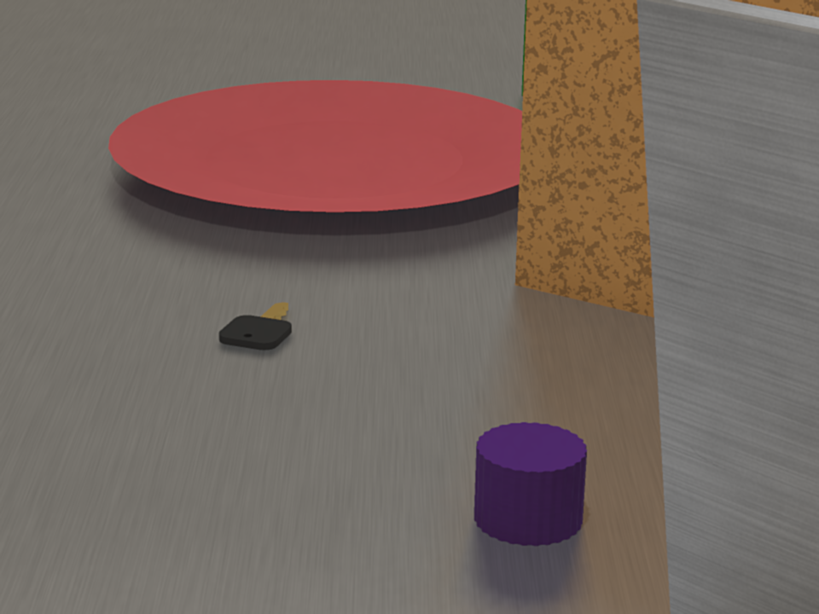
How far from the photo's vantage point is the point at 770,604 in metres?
0.522

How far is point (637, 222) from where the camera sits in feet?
2.681

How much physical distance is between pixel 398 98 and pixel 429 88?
0.079 feet

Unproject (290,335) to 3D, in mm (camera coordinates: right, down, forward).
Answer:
(-54, 13, 802)

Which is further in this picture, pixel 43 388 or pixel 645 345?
pixel 645 345

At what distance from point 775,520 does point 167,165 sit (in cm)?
56.5

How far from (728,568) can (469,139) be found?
569 mm

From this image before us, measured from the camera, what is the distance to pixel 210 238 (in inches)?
36.15

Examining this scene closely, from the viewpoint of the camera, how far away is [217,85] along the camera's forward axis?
3.922 feet

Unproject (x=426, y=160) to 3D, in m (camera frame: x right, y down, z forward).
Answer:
(0.010, -0.086, 1.035)

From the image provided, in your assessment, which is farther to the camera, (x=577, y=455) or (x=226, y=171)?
(x=226, y=171)

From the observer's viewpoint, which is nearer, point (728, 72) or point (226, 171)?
point (728, 72)

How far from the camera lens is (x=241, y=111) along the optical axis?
3.618ft

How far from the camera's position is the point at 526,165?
33.03 inches

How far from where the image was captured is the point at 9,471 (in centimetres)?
67.6

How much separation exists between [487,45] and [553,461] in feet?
2.395

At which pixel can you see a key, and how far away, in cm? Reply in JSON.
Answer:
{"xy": [258, 329], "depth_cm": 79.9}

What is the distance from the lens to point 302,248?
35.69 inches
